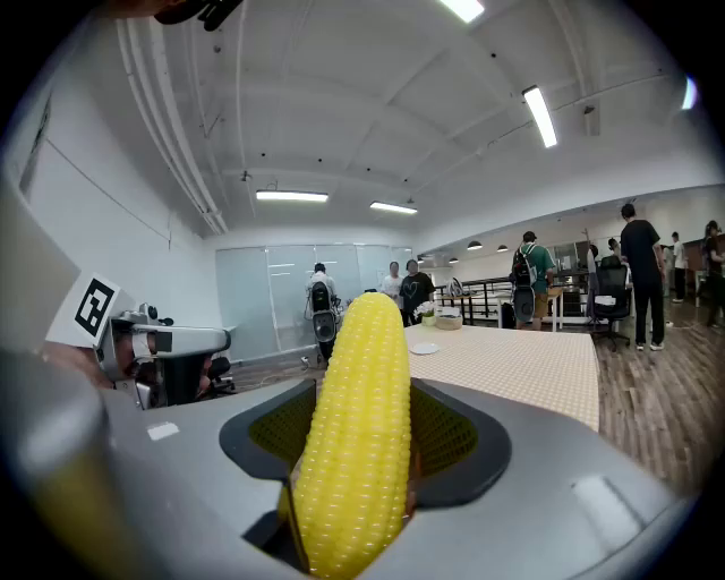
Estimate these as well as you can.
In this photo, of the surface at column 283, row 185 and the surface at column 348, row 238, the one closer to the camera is the surface at column 283, row 185.
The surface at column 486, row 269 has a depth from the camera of 5.61 metres.
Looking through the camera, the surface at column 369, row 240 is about 4.53 metres away.
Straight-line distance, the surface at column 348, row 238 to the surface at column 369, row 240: 0.63 metres.
